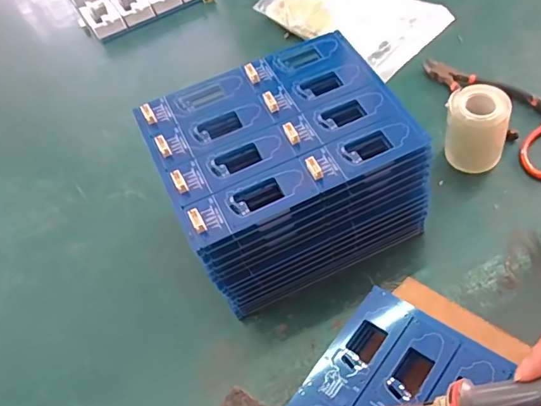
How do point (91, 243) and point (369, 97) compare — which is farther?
point (91, 243)

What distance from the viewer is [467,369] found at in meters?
0.304

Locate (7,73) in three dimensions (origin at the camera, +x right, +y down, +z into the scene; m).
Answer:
(-0.333, -0.161, 0.763)

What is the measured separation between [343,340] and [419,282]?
101 mm

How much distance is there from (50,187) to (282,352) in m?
0.328

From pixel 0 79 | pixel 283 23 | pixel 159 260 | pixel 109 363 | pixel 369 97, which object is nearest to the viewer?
pixel 369 97

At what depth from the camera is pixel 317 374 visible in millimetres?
332

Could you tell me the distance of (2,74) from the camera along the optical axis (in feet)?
2.492

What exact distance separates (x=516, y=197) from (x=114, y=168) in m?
0.427

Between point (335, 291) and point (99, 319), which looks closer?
point (335, 291)

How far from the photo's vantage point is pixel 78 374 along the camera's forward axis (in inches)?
17.32

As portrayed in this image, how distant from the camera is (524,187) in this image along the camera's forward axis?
440 mm

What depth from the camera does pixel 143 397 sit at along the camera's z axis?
40.9 centimetres

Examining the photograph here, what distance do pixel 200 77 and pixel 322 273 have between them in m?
0.348

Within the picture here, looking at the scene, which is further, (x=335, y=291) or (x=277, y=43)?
(x=277, y=43)

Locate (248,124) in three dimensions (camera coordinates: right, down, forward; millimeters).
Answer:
(-13, -60, 408)

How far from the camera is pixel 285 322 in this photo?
16.42 inches

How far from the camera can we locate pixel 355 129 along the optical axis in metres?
0.378

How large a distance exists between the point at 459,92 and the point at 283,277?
0.243 meters

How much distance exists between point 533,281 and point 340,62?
0.255 metres

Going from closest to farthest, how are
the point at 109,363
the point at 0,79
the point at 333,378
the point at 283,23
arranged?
the point at 333,378 < the point at 109,363 < the point at 283,23 < the point at 0,79

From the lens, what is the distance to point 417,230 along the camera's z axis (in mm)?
432

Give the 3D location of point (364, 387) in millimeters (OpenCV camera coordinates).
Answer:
(66, 131, 318)
